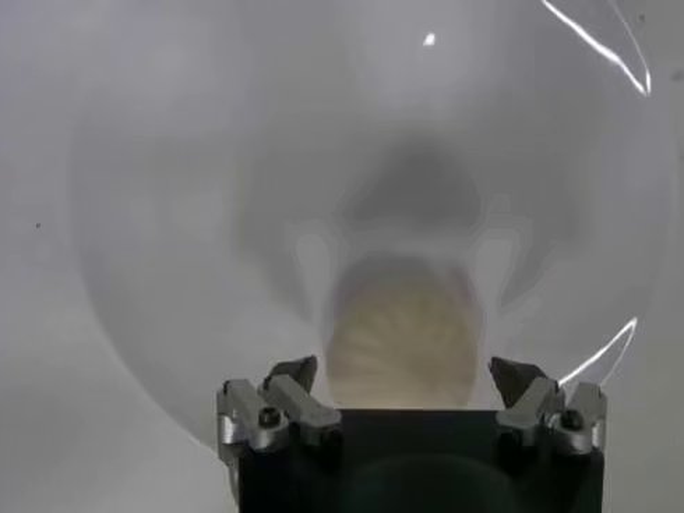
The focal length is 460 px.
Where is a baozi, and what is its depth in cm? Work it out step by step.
Position in the image: (402, 343)
Edges: (330, 342), (475, 342)
Size in pixels = 475 - 330 = 145 px
Physical size ≈ 8.4 cm
Depth = focal length × physical size / size in pixels = 460 × 8.4 / 145 = 26.6 cm
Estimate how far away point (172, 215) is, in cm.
24.6
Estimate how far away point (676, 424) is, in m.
0.284
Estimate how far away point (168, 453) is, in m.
0.256
